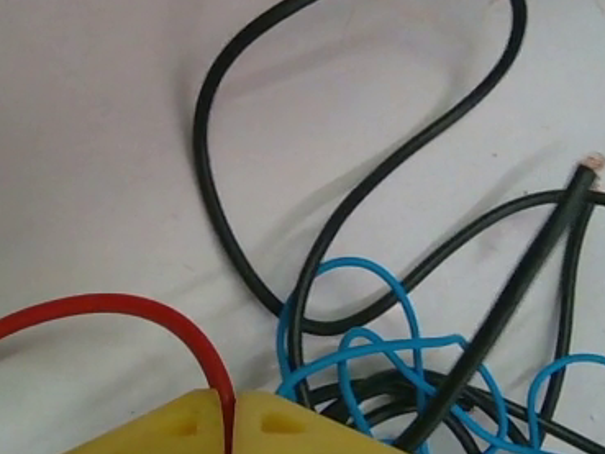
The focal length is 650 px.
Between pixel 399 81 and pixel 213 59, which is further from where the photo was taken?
pixel 399 81

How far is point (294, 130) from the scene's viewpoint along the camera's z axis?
0.139 m

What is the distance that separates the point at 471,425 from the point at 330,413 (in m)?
0.036

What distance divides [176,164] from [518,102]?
3.59 inches

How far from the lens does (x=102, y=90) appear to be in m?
0.119

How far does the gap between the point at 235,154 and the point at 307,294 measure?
32 millimetres

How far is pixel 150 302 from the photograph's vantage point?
118 millimetres

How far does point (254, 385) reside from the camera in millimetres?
141

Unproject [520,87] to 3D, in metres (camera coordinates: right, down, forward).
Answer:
(0.054, -0.035, 0.168)

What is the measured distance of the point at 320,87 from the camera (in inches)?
5.57

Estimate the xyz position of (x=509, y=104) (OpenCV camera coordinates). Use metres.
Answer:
(0.051, -0.031, 0.167)

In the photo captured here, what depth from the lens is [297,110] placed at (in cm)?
13.9

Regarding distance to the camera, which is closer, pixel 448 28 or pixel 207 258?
pixel 207 258

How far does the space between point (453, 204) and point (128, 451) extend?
109 millimetres

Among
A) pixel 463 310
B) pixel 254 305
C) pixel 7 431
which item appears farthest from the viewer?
pixel 463 310

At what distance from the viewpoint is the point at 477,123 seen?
163mm

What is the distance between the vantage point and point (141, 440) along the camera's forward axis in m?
0.076
